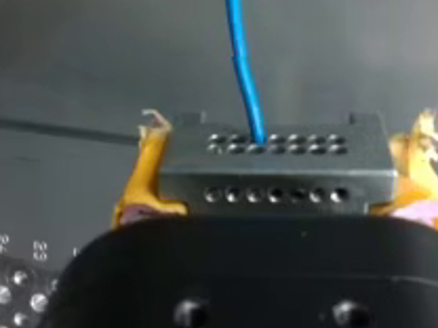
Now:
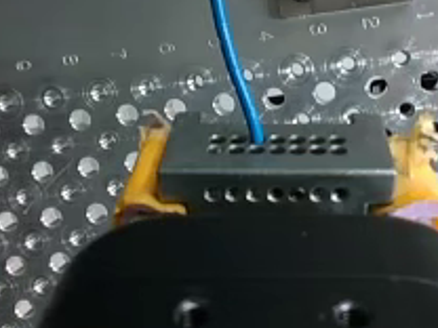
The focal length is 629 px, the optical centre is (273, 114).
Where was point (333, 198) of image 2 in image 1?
moved
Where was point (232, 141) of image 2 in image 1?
on the gripper
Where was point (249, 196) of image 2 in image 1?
moved
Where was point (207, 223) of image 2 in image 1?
on the gripper
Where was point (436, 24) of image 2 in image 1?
out of view
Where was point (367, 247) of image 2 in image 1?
on the gripper
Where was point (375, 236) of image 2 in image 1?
on the gripper
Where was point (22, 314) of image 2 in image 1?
out of view
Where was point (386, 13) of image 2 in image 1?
out of view
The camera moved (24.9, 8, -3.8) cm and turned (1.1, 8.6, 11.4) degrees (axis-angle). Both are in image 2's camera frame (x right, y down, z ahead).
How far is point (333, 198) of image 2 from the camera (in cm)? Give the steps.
Same point in image 1: it moved, so can't triangulate
Estimated depth ≈ 11.3 cm
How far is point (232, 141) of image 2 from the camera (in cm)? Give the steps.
Same point in image 1: it moves with the camera, so can't triangulate
Estimated depth ≈ 12.1 cm
